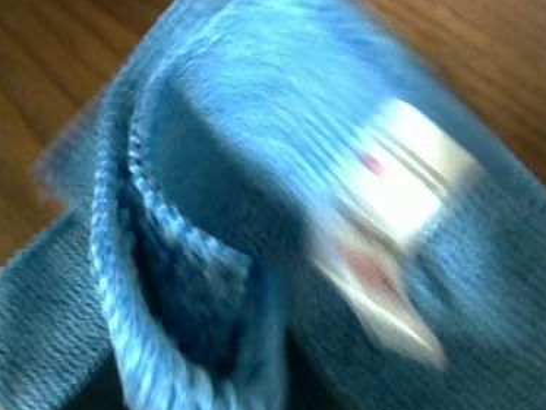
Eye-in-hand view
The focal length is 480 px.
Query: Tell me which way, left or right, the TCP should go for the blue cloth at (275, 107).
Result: Right
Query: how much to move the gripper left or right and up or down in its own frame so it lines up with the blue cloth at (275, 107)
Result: Right by 2.0 cm / up by 3.0 cm
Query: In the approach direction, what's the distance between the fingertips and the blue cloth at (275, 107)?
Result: 5.8 cm
